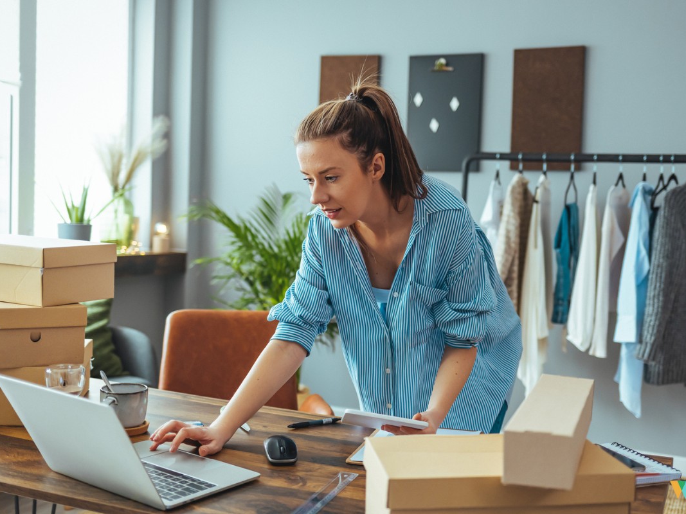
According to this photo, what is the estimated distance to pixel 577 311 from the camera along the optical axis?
3.15m

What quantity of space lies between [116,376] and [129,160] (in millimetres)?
1337

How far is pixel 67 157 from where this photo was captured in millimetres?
3706

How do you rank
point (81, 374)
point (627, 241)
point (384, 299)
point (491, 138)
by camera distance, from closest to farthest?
1. point (81, 374)
2. point (384, 299)
3. point (627, 241)
4. point (491, 138)

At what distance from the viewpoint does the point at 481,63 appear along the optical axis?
366cm

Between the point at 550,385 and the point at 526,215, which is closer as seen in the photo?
the point at 550,385

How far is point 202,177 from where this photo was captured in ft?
14.3

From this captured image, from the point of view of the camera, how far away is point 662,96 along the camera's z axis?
3354 mm

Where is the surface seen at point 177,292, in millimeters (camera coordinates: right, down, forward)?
(-991, 209, 4233)

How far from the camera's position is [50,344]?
1.50m

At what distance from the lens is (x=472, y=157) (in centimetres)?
321

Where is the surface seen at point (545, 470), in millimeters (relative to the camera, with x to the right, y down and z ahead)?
(245, 259, 849)

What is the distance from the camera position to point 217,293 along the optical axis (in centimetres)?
431

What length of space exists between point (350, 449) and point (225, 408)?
0.87 ft

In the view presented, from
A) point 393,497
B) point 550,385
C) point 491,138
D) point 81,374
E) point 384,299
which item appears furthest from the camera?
point 491,138

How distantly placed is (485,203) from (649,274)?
0.95 metres

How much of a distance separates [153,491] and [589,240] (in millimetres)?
2517

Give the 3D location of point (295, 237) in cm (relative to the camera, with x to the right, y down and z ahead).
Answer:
(-24, -10, 362)

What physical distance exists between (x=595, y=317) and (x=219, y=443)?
2.26 m

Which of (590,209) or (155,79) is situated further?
(155,79)

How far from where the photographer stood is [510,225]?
3211 millimetres

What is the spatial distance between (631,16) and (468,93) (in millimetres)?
852
